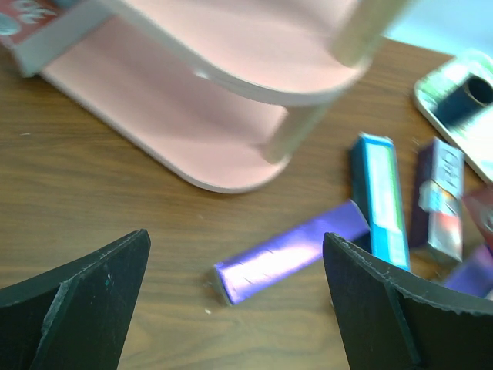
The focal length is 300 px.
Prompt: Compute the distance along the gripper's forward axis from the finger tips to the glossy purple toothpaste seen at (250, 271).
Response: Roughly 5.4 centimetres.

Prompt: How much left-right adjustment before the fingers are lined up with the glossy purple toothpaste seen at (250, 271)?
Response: Right 0.8 centimetres.

